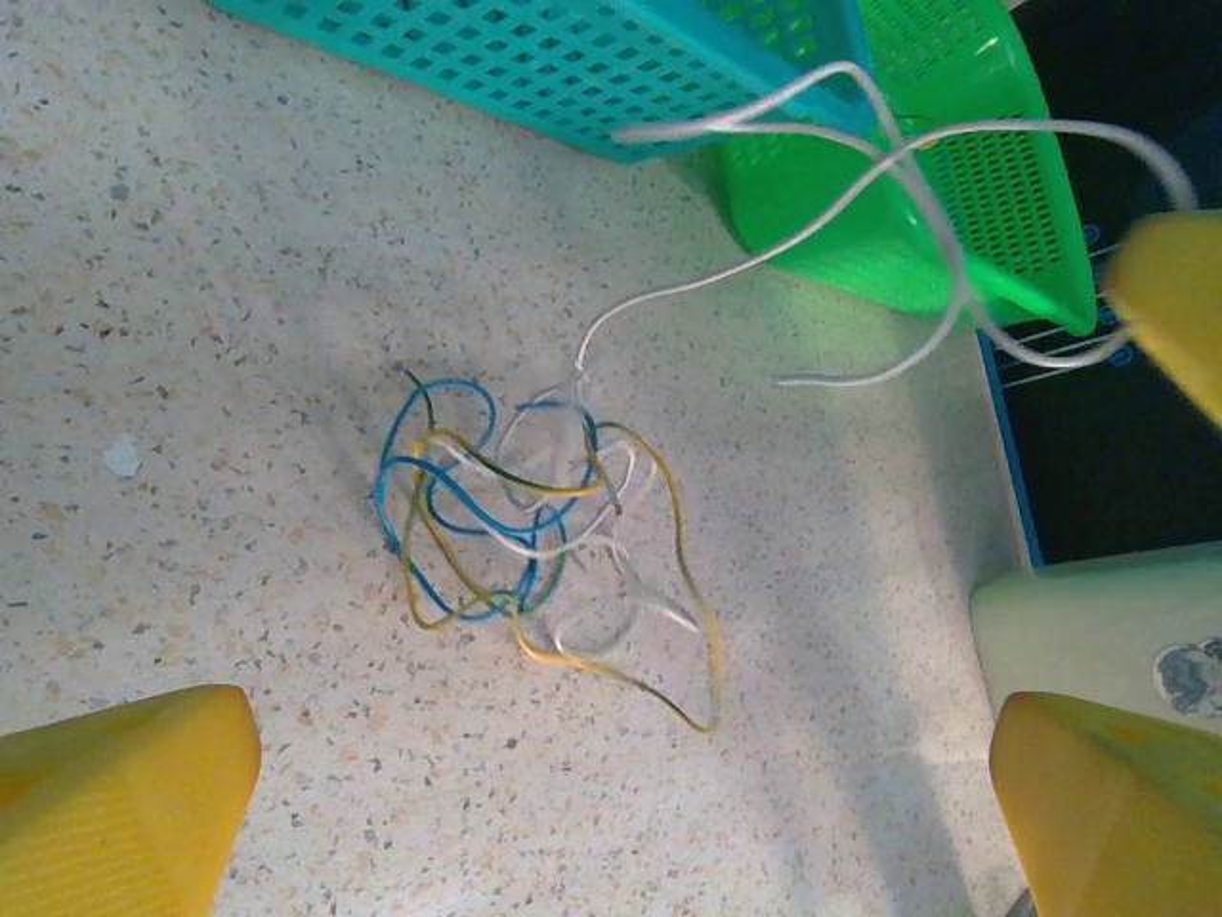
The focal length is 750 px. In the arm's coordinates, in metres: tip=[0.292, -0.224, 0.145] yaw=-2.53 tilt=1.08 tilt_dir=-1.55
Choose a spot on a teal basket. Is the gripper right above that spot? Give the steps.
Teal basket: pixel (579, 71)
Spot straight below the gripper: (237, 725)
Gap right in the image ≈ 0.054 m
Gap up in the image ≈ 0.208 m
Image right, in the arm's axes = (cos(yaw), sin(yaw)) = (cos(-2.53), sin(-2.53)) = (-0.819, -0.574)
Image up, in the arm's axes = (-sin(yaw), cos(yaw)) = (0.574, -0.819)
Move = gap right × image right + gap up × image up = 0.054 × (-0.819, -0.574) + 0.208 × (0.574, -0.819) = (0.075, -0.201) m
Target = tip + move = (0.292, -0.224) + (0.075, -0.201) = (0.367, -0.425) m
Length of the move = √(0.075² + (-0.201)²) = 0.215 m
Lined up (within 0.02 m)? 0.215 ≥ 0.02, so no
